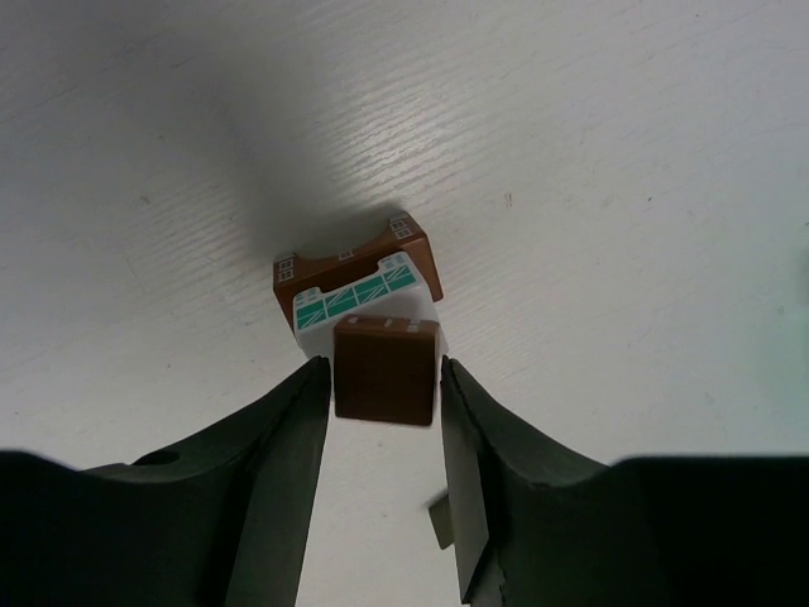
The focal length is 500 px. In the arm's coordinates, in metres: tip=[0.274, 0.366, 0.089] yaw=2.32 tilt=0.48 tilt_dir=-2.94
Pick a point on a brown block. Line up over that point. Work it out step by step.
Brown block: at (386, 357)
Spot straight below the gripper: (383, 366)
Error right in the image ≈ -0.001 m
Error up in the image ≈ 0.009 m
Image right, in the arm's axes = (cos(yaw), sin(yaw)) = (cos(2.32), sin(2.32)) = (-0.681, 0.732)
Image up, in the arm's axes = (-sin(yaw), cos(yaw)) = (-0.732, -0.681)
Move = error right × image right + error up × image up = -0.001 × (-0.681, 0.732) + 0.009 × (-0.732, -0.681) = (-0.006, -0.007) m
New position = tip + move = (0.274, 0.366) + (-0.006, -0.007) = (0.268, 0.359) m
Distance to move = √((-0.006)² + (-0.007)²) = 0.009 m
Lined up before the move (within 0.02 m)? 0.009 < 0.02, so yes
